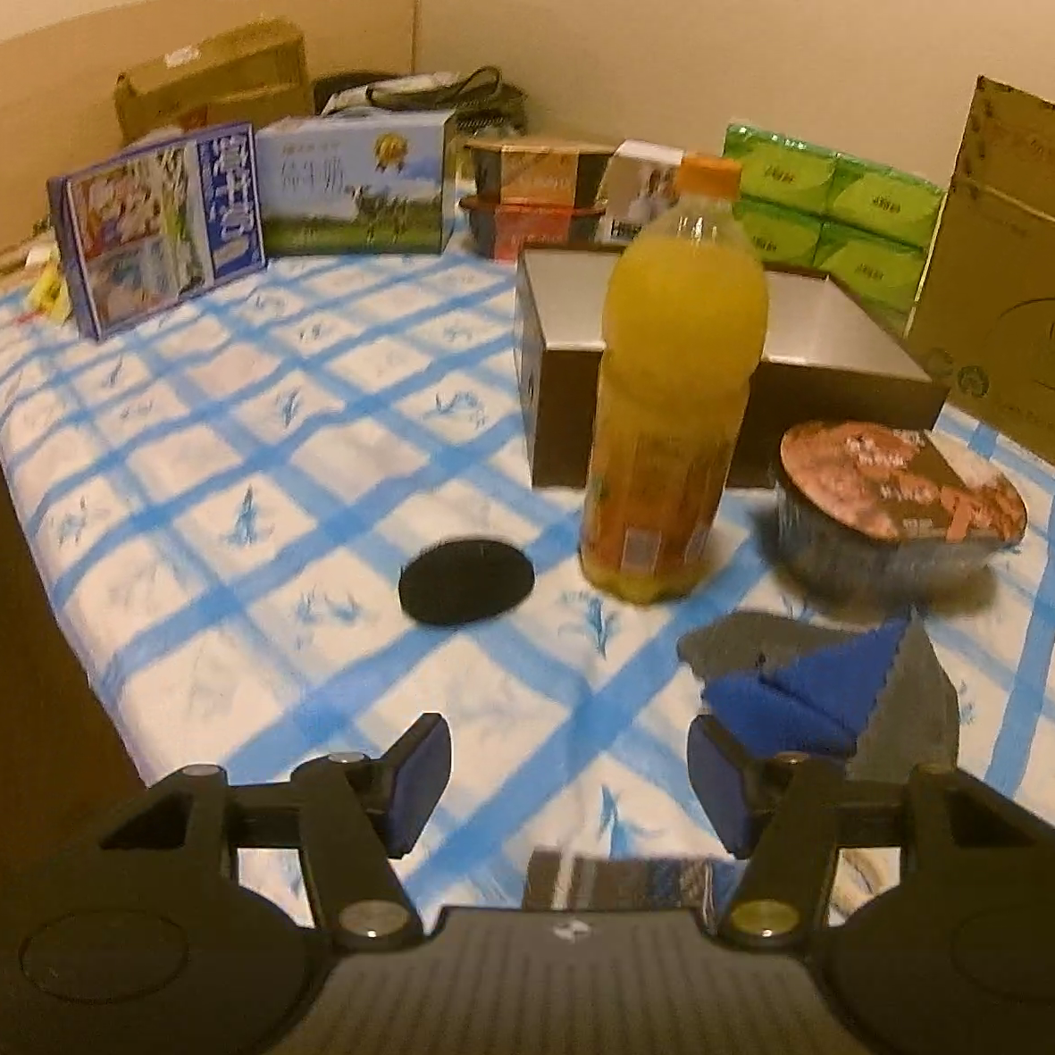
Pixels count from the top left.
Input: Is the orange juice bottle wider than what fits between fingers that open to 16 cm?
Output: no
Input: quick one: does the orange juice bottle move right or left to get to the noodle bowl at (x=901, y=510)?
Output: right
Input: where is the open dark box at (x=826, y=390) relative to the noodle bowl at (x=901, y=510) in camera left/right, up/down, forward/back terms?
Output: 2.0 cm left, then 9.7 cm up, then 7.3 cm forward
